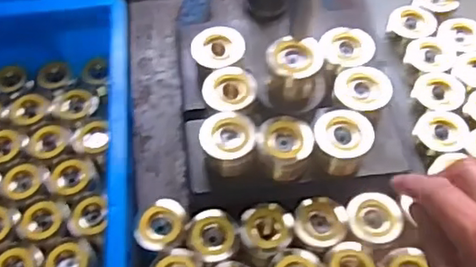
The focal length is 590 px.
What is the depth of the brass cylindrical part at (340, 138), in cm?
45.6
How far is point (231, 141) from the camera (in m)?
0.437
